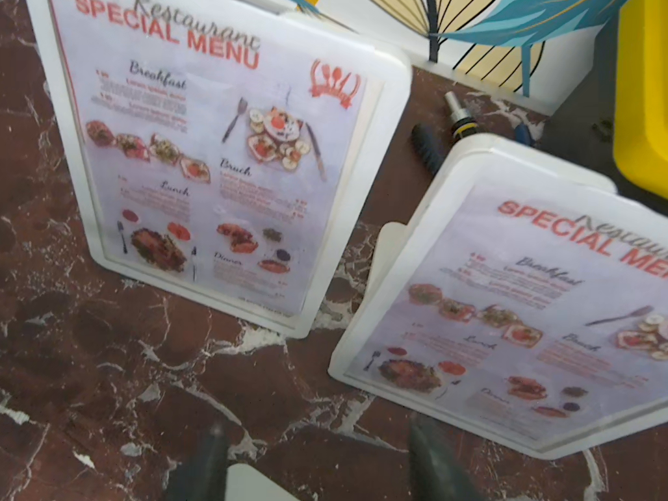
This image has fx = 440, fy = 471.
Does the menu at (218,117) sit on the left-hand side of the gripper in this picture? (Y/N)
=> Y
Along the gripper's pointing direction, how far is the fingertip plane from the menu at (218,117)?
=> about 140 millimetres
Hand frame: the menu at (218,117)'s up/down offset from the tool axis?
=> up 25 millimetres
